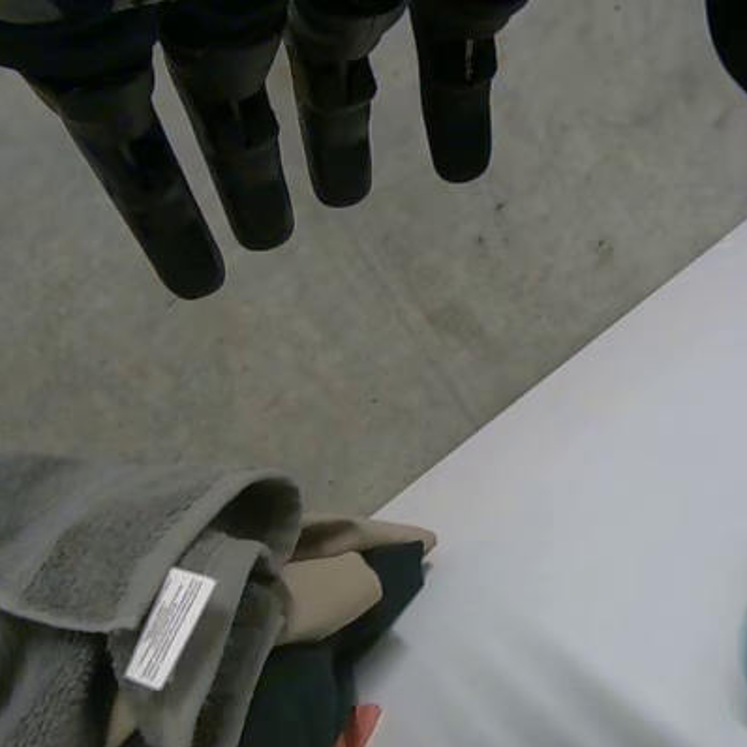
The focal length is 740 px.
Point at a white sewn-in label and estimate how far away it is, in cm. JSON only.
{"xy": [184, 595], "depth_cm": 29.3}
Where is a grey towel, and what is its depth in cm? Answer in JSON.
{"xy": [25, 564], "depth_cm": 33.2}
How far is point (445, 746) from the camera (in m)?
0.35
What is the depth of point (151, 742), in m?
0.29
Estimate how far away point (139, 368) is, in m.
0.63
